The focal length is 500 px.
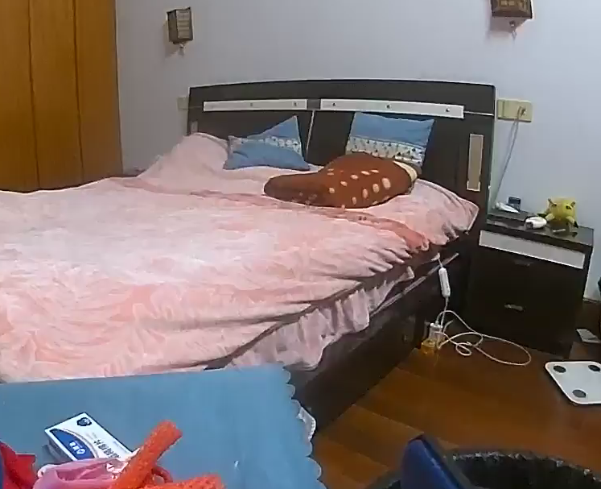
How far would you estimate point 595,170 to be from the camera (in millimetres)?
1893

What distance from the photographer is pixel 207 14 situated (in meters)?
2.937

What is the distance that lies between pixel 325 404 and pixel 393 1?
1.972 meters

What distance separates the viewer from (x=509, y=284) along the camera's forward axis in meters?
1.865

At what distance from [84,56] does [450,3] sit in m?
2.593

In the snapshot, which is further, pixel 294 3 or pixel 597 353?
pixel 294 3

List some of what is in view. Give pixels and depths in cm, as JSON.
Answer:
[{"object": "bed", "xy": [170, 265], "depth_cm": 104.3}]

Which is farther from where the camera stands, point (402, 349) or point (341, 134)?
point (341, 134)

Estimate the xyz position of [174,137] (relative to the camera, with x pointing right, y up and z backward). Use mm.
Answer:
(-855, 762, -3329)

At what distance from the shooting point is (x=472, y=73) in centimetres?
214.0

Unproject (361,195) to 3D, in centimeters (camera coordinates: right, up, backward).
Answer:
(23.1, 18.4, -183.6)

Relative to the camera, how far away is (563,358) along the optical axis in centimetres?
175.4

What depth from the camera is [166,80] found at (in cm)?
327.1

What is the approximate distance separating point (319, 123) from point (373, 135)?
1.274 ft

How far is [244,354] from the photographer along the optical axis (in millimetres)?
995

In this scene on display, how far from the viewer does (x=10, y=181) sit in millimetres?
2954

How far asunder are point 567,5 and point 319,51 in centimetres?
135.4
